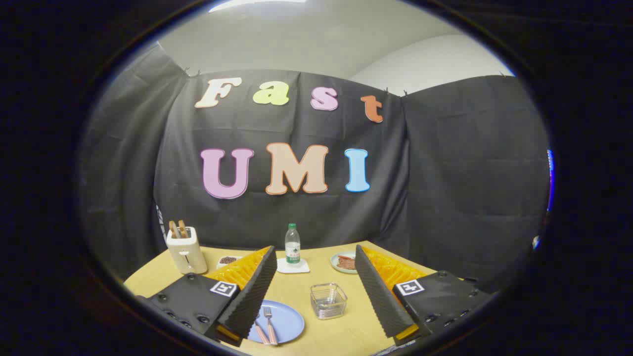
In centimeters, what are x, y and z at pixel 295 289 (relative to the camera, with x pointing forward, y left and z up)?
(44.0, 8.4, -40.9)

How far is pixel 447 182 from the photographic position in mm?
760

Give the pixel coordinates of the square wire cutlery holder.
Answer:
(329,300)

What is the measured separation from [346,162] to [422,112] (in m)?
0.787

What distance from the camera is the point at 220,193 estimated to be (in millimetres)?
759

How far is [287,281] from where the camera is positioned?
49.0 centimetres

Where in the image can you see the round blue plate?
[289, 319]

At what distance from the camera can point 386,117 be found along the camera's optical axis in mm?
1076

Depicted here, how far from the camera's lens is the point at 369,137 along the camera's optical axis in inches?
40.16

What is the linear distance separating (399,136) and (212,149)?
4.042ft

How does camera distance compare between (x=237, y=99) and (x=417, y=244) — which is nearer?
(x=237, y=99)

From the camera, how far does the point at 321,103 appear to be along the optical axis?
3.102 feet

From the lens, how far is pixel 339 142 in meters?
0.961

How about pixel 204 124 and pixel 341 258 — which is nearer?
pixel 341 258

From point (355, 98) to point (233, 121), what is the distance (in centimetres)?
86.0

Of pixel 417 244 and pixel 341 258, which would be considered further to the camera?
pixel 417 244

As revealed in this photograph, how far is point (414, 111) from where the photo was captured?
39.69 inches

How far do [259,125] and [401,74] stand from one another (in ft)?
5.532

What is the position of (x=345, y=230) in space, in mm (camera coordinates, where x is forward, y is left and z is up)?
(926, -155, -315)
